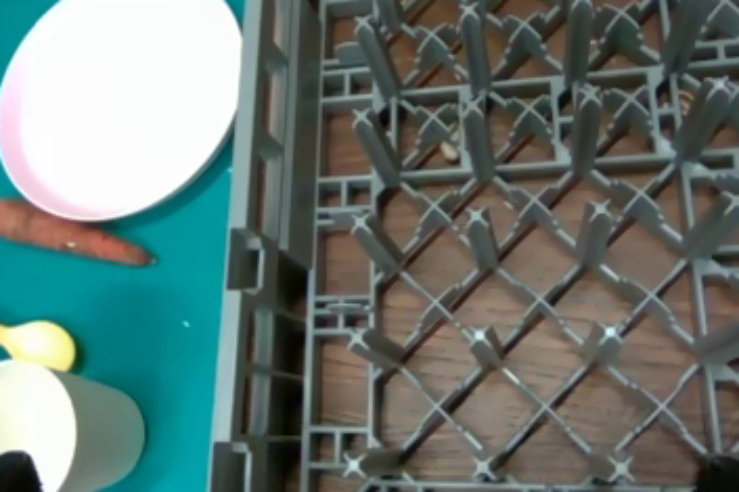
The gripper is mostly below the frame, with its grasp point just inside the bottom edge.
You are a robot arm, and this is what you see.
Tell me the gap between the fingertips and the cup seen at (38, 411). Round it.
12 inches
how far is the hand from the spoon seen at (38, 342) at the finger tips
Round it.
15 inches
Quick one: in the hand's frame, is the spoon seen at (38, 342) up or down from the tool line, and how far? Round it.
6 inches down
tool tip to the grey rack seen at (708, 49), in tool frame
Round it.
7 inches to the right; 1 inch up; 12 inches forward
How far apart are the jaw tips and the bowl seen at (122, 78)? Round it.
17 inches
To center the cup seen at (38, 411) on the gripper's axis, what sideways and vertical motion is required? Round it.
6 inches to the left; 6 inches down
